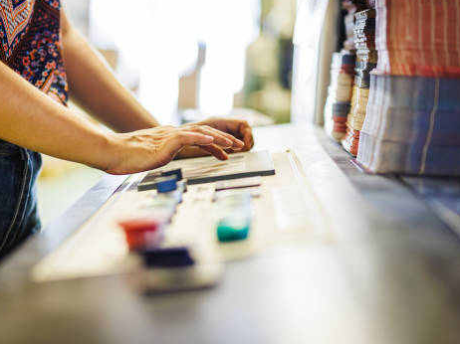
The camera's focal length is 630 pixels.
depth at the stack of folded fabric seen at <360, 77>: 100.9 centimetres
